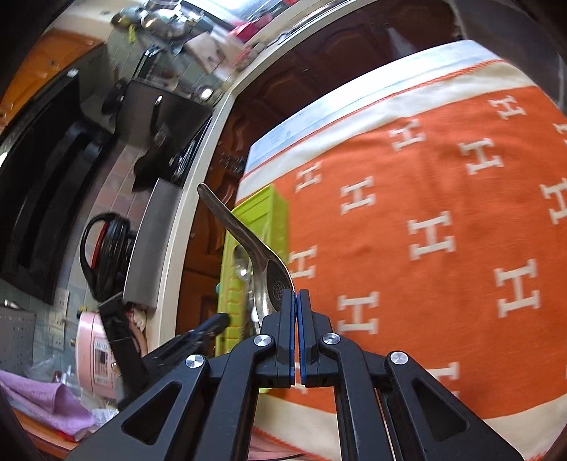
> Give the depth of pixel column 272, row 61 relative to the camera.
Roughly 67.9 centimeters.
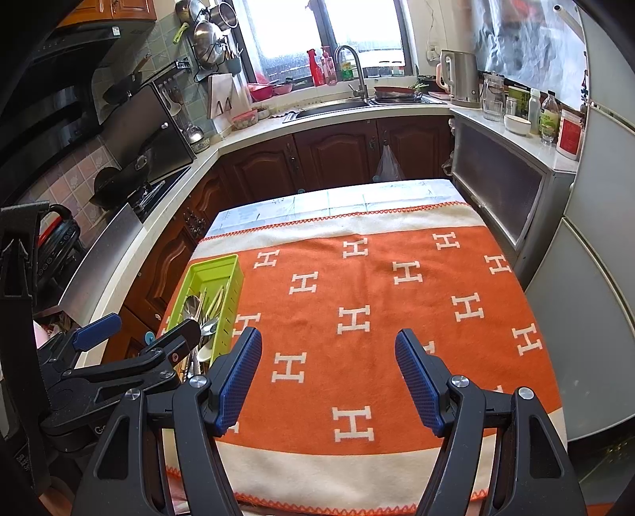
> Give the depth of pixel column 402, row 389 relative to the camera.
Roughly 26.9 centimeters.
